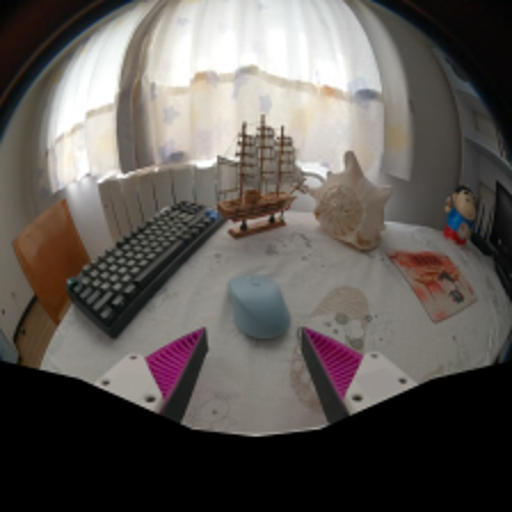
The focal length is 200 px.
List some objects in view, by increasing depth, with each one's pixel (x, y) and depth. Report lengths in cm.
1. black keyboard: [110, 289]; 20.6 cm
2. blue computer mouse: [259, 307]; 20.6 cm
3. wooden model ship: [268, 177]; 36.1 cm
4. white conch shell: [348, 206]; 36.4 cm
5. white radiator: [129, 202]; 68.3 cm

